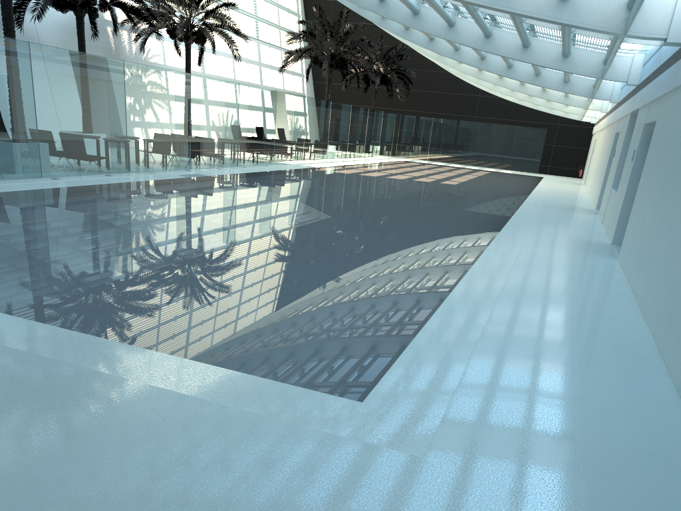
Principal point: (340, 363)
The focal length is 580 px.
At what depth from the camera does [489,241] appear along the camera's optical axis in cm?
1083

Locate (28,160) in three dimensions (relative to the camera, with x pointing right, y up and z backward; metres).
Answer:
(-6.61, 4.29, -12.28)

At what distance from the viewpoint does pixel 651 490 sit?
10.6 ft

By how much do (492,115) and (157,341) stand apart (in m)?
37.7

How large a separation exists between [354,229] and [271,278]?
167 inches

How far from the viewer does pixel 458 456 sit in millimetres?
3379

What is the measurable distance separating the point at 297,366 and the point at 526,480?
1961mm

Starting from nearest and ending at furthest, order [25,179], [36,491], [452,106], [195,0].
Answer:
1. [36,491]
2. [25,179]
3. [195,0]
4. [452,106]

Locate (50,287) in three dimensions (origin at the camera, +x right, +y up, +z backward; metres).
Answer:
(-2.86, 0.75, -5.72)

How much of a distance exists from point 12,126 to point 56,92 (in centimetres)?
144

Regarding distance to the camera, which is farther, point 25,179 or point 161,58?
point 161,58

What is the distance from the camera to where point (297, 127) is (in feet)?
78.6

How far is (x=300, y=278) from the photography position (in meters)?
6.99

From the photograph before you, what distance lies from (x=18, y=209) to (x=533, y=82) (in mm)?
16901

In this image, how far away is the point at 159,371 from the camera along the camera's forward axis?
4.12 meters

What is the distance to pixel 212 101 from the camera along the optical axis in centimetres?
1801

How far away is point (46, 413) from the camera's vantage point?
11.1 feet

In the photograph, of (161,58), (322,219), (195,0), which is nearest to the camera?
(322,219)

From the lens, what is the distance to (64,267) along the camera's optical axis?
6.45 metres

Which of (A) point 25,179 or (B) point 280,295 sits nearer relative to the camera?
(B) point 280,295

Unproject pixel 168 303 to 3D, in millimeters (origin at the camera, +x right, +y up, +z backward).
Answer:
(-1664, 578, -5613)

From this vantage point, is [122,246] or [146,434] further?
[122,246]

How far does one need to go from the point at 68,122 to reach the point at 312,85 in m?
30.7
